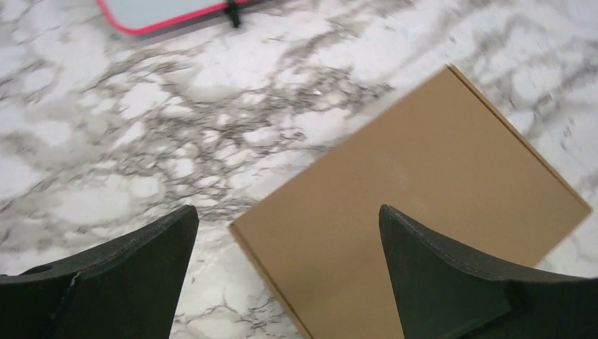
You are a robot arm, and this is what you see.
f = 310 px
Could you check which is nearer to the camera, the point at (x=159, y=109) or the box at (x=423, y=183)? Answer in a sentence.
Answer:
Between the point at (x=159, y=109) and the box at (x=423, y=183), the one closer to the camera is the box at (x=423, y=183).
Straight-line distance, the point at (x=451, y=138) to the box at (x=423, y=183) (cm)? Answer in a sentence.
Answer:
The distance separating the point at (x=451, y=138) and the box at (x=423, y=183) is roughly 5.2 cm.
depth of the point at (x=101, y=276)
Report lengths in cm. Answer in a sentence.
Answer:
The depth at the point at (x=101, y=276) is 7.7 cm.
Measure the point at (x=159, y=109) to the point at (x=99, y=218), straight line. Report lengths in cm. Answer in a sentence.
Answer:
The Euclidean distance from the point at (x=159, y=109) to the point at (x=99, y=218) measures 13.3 cm.
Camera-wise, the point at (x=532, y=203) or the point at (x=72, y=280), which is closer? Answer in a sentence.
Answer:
Between the point at (x=532, y=203) and the point at (x=72, y=280), the one that comes first in depth is the point at (x=72, y=280).
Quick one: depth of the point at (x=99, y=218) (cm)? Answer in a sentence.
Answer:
The point at (x=99, y=218) sits 31.3 cm from the camera.
